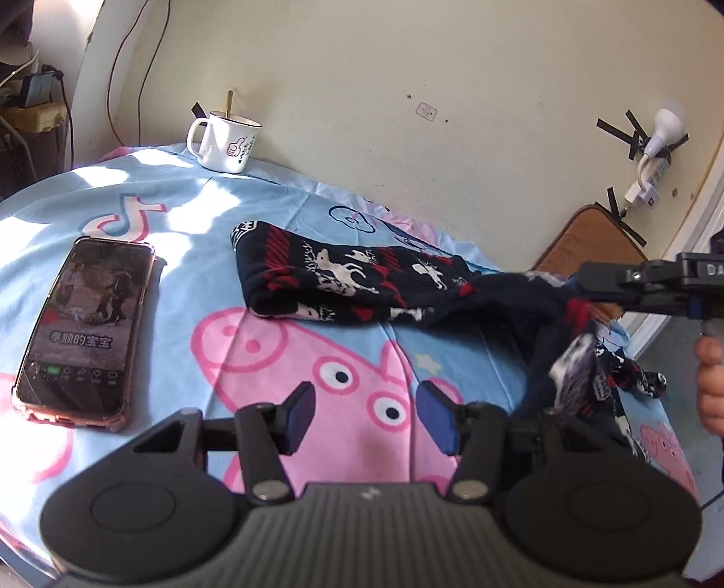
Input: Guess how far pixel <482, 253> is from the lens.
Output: Depth: 65.4 centimetres.
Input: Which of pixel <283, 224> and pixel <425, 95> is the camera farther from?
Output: Pixel <425, 95> is more distant.
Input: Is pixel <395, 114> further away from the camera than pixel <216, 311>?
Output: yes
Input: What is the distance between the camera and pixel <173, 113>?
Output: Maybe 46.6 centimetres.
